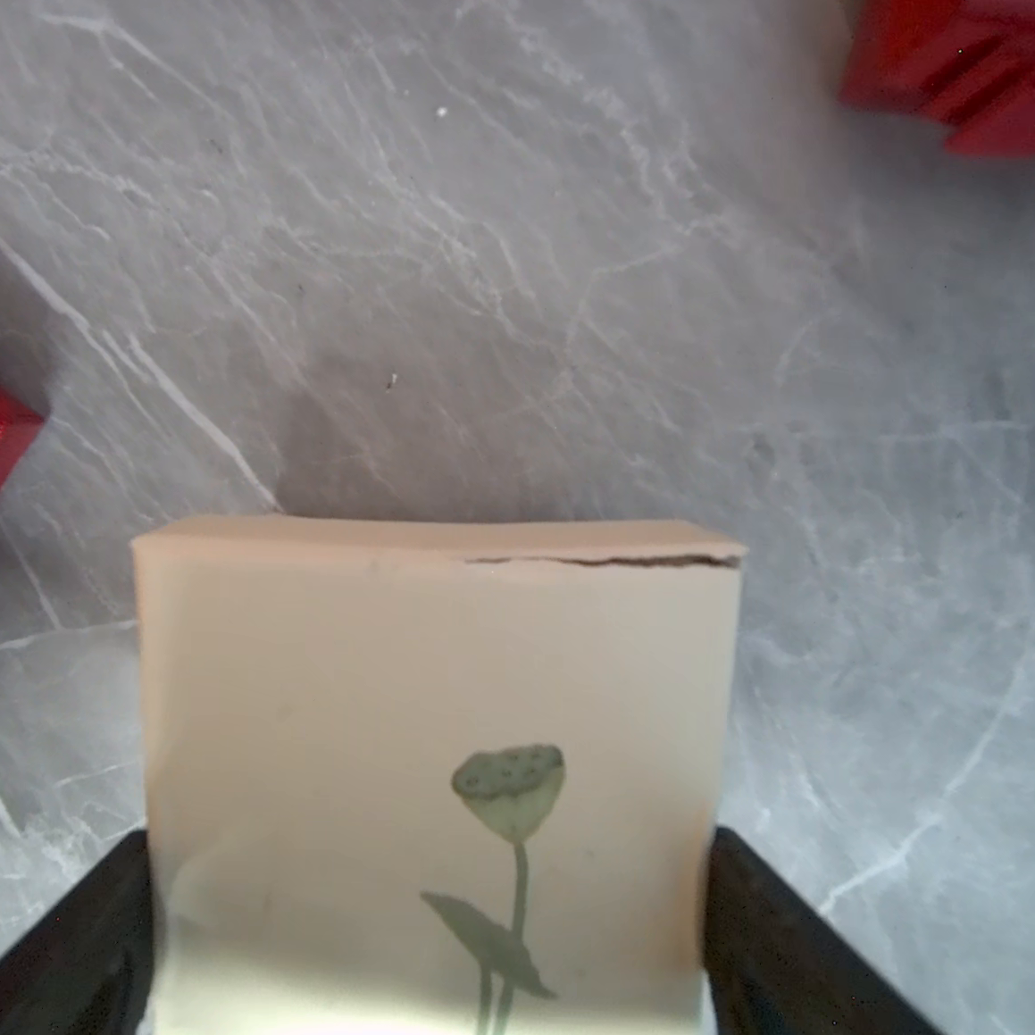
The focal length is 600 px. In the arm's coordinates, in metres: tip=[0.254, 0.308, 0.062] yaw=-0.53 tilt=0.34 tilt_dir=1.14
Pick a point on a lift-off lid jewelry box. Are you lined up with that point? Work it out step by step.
Lift-off lid jewelry box: at (428, 705)
Where the gripper would land: (434, 863)
Error right in the picture: about -0.001 m
Error up in the picture: about 0.027 m
Picture right, in the arm's axes = (cos(yaw), sin(yaw)) = (cos(-0.53), sin(-0.53)) = (0.863, -0.506)
Picture up, in the arm's axes = (-sin(yaw), cos(yaw)) = (0.506, 0.863)
Move = error right * picture right + error up * picture up = -0.001 * (0.863, -0.506) + 0.027 * (0.506, 0.863) = (0.013, 0.024) m
Target = tip + move = (0.254, 0.308) + (0.013, 0.024) = (0.267, 0.332) m
Distance to move = sqrt(0.013^2 + 0.024^2) = 0.027 m
Lined up (within 0.02 m)? 0.027 >= 0.02, so no
